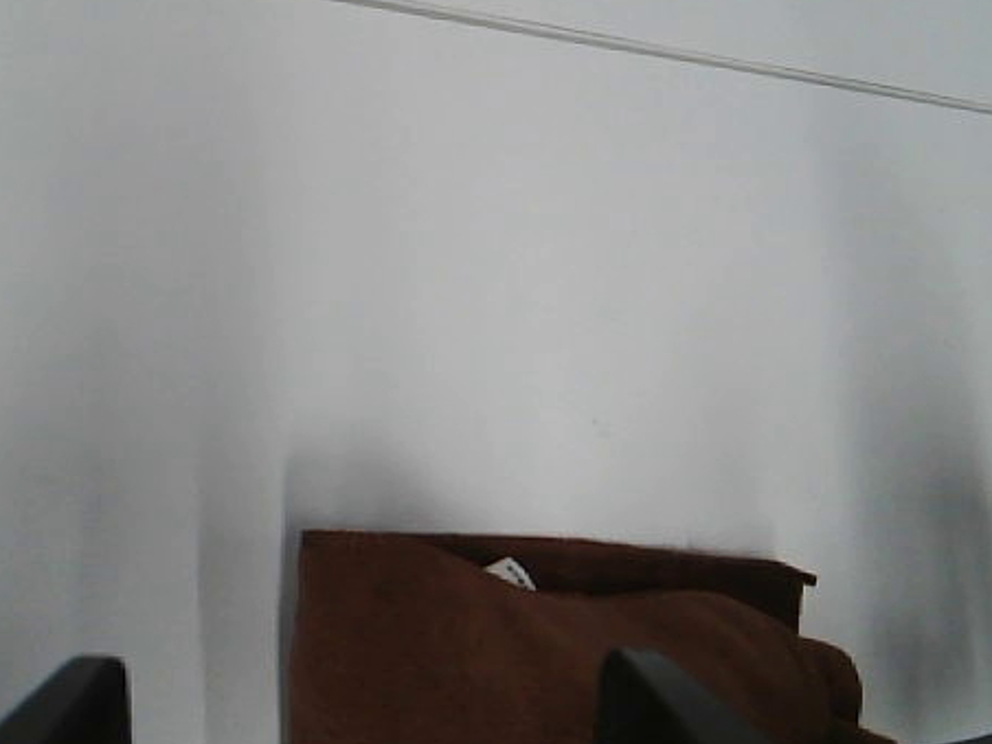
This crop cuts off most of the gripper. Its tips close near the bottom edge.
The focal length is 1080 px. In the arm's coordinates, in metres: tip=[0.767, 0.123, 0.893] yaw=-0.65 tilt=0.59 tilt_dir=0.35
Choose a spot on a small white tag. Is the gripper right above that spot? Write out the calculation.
Small white tag: pixel (503, 569)
Where the gripper would land: (122, 643)
Error right in the picture ≈ 0.100 m
Error up in the picture ≈ 0.020 m
Picture right, in the arm's axes = (cos(yaw), sin(yaw)) = (cos(-0.65), sin(-0.65)) = (0.796, -0.605)
Picture up, in the arm's axes = (-sin(yaw), cos(yaw)) = (0.605, 0.796)
Move = error right × picture right + error up × picture up = 0.100 × (0.796, -0.605) + 0.020 × (0.605, 0.796) = (0.092, -0.045) m
New position = tip + move = (0.767, 0.123) + (0.092, -0.045) = (0.859, 0.078) m
Distance to move = √(0.092² + (-0.045)²) = 0.102 m
Lined up (within 0.02 m)? 0.102 ≥ 0.02, so no
